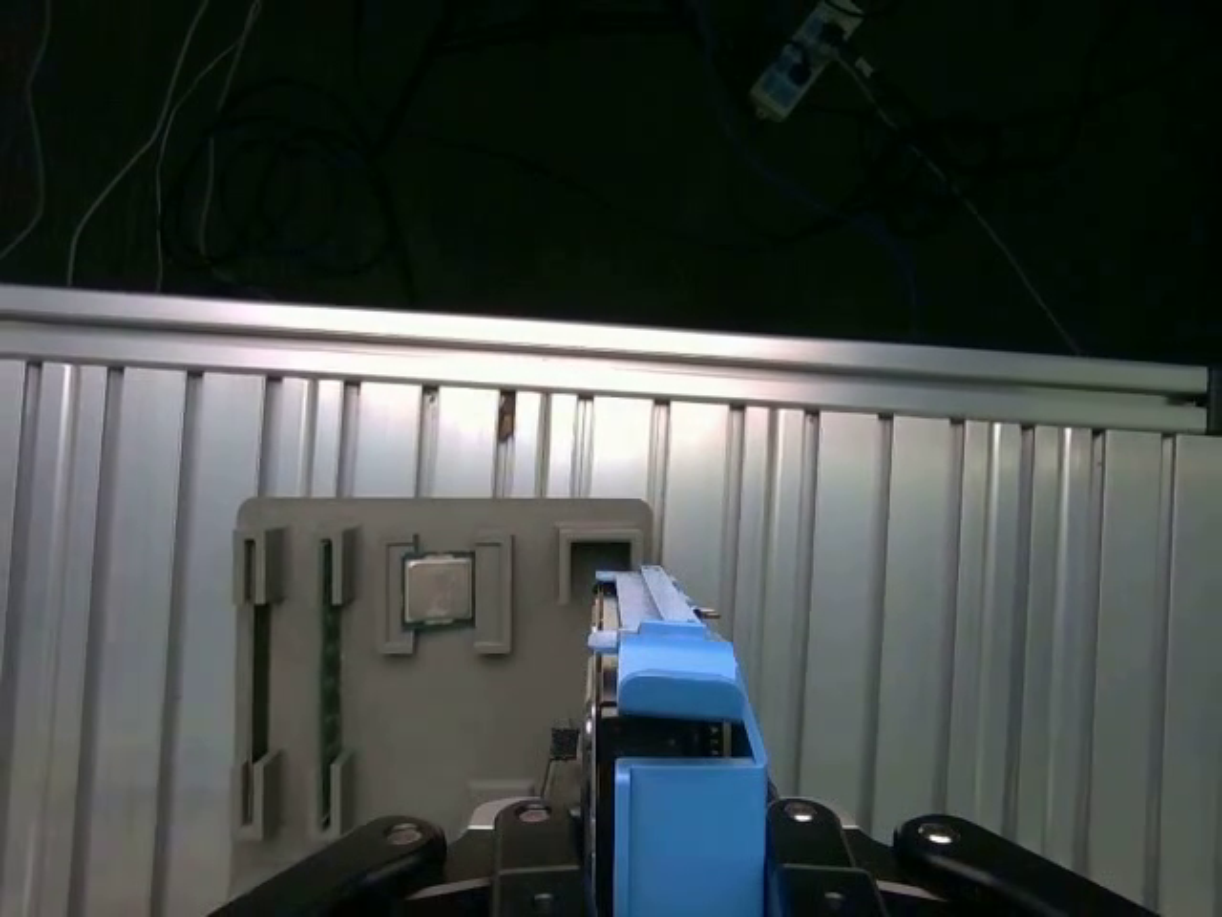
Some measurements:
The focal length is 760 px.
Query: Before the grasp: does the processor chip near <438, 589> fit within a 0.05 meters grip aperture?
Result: Yes.
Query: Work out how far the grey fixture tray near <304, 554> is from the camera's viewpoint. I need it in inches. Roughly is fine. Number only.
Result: 15
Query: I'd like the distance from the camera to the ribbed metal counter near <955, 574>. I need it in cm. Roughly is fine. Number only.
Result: 40
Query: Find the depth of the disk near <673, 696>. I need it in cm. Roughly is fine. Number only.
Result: 11
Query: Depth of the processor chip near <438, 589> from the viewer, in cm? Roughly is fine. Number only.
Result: 37
